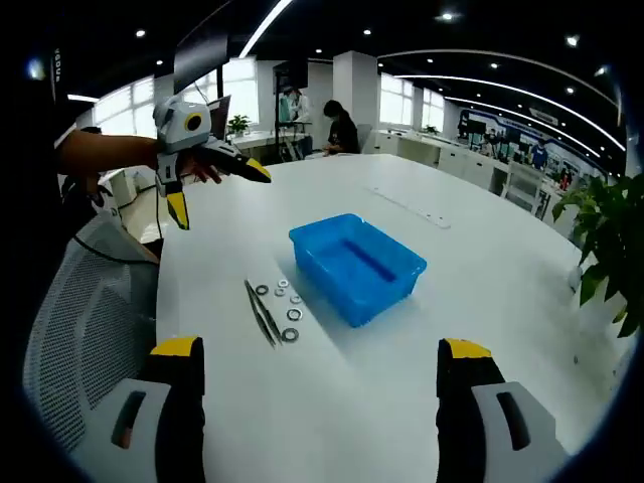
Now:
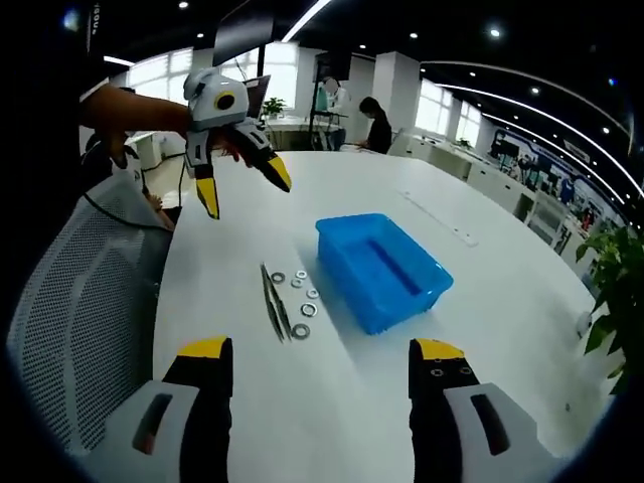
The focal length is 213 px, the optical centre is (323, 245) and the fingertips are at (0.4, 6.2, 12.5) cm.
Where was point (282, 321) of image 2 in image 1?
[271, 328]
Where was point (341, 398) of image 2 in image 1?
[337, 391]
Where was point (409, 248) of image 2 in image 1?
[381, 241]
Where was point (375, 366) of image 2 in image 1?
[364, 356]
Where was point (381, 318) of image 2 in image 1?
[362, 310]
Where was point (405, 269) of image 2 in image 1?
[380, 261]
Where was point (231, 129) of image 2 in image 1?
[200, 148]
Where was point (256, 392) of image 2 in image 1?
[256, 397]
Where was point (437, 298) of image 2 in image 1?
[414, 283]
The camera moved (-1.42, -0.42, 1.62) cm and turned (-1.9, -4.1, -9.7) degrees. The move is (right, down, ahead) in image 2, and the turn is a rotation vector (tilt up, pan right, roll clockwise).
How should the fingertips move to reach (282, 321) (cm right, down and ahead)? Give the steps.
In image 1: (271, 328)
Lens distortion: too large to triangulate
Estimated depth ≈ 22.2 cm
Right of the camera ≈ -4.5 cm
Down from the camera ≈ 8.3 cm
Offset = (right, down, depth) - fingertips = (-4.5, 8.3, 22.2) - (0.4, 6.2, 12.5) = (-4.9, 2.1, 9.7) cm
Would the fingertips close on that exact spot? no
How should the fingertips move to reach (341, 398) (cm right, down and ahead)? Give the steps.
In image 1: (337, 391)
Lens distortion: too large to triangulate
Estimated depth ≈ 15.7 cm
Right of the camera ≈ 1.7 cm
Down from the camera ≈ 13.9 cm
Offset = (right, down, depth) - fingertips = (1.7, 13.9, 15.7) - (0.4, 6.2, 12.5) = (1.3, 7.7, 3.2) cm
Would the fingertips close on that exact spot? no
